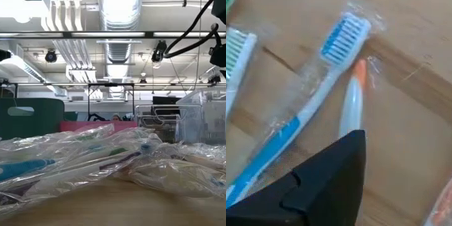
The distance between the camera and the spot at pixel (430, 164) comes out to 175 millimetres.
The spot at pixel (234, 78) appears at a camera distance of 199 millimetres.
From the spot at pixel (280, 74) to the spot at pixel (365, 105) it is 52 millimetres.
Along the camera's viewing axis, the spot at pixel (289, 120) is 193 millimetres out.
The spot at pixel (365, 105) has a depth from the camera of 183 millimetres.
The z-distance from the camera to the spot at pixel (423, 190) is 176 millimetres.
